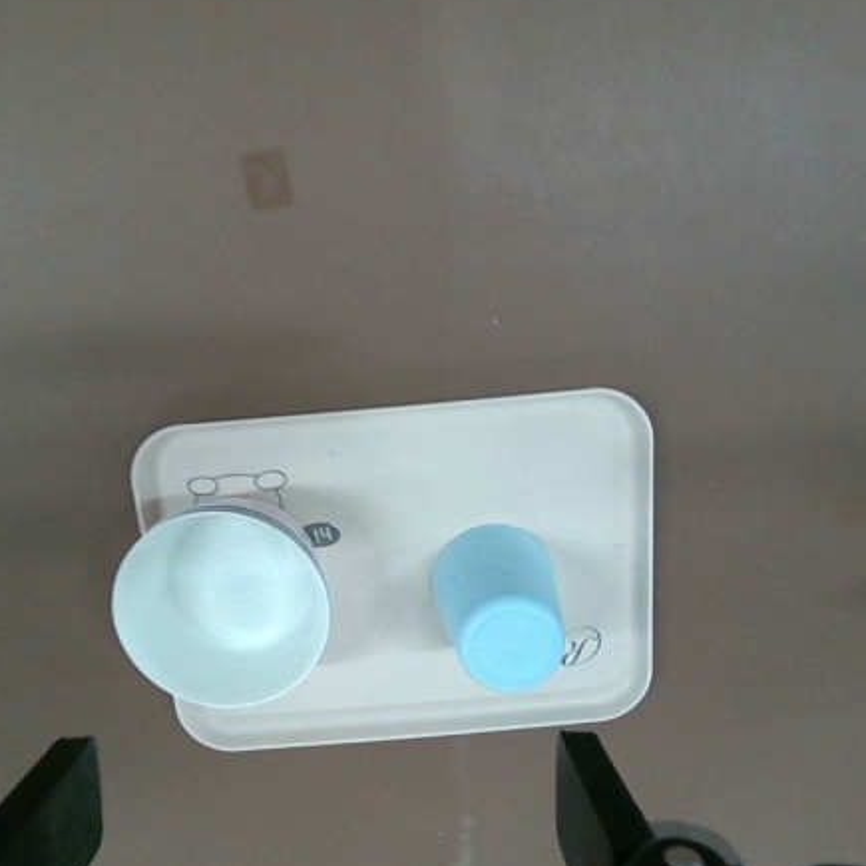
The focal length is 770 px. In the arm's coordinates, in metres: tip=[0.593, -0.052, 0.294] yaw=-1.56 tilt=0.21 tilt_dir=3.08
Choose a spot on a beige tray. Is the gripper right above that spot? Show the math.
Beige tray: at (395, 448)
Going straight down, the gripper lands at: (369, 412)
Error right in the image ≈ 0.015 m
Error up in the image ≈ -0.022 m
Image right, in the arm's axes = (cos(yaw), sin(yaw)) = (cos(-1.56), sin(-1.56)) = (0.011, -1.000)
Image up, in the arm's axes = (-sin(yaw), cos(yaw)) = (1.000, 0.011)
Move = error right * image right + error up * image up = 0.015 * (0.011, -1.000) + (-0.022) * (1.000, 0.011) = (-0.022, -0.015) m
New position = tip + move = (0.593, -0.052) + (-0.022, -0.015) = (0.571, -0.067) m
Distance to move = sqrt((-0.022)^2 + (-0.015)^2) = 0.027 m
Lined up (within 0.02 m)? 0.027 >= 0.02, so no
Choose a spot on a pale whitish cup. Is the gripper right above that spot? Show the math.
Pale whitish cup: at (221, 608)
Going straight down, the gripper lands at: (369, 412)
Error right in the image ≈ -0.092 m
Error up in the image ≈ -0.116 m
Image right, in the arm's axes = (cos(yaw), sin(yaw)) = (cos(-1.56), sin(-1.56)) = (0.011, -1.000)
Image up, in the arm's axes = (-sin(yaw), cos(yaw)) = (1.000, 0.011)
Move = error right * image right + error up * image up = -0.092 * (0.011, -1.000) + (-0.116) * (1.000, 0.011) = (-0.117, 0.091) m
New position = tip + move = (0.593, -0.052) + (-0.117, 0.091) = (0.476, 0.039) m
Distance to move = sqrt((-0.117)^2 + 0.091^2) = 0.148 m
Lined up (within 0.02 m)? 0.148 >= 0.02, so no
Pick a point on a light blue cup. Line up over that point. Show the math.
Light blue cup: at (496, 608)
Going straight down, the gripper lands at: (369, 412)
Error right in the image ≈ 0.065 m
Error up in the image ≈ -0.085 m
Image right, in the arm's axes = (cos(yaw), sin(yaw)) = (cos(-1.56), sin(-1.56)) = (0.011, -1.000)
Image up, in the arm's axes = (-sin(yaw), cos(yaw)) = (1.000, 0.011)
Move = error right * image right + error up * image up = 0.065 * (0.011, -1.000) + (-0.085) * (1.000, 0.011) = (-0.084, -0.066) m
New position = tip + move = (0.593, -0.052) + (-0.084, -0.066) = (0.509, -0.118) m
Distance to move = sqrt((-0.084)^2 + (-0.066)^2) = 0.107 m
Lined up before moving (within 0.02 m)? 0.107 >= 0.02, so no
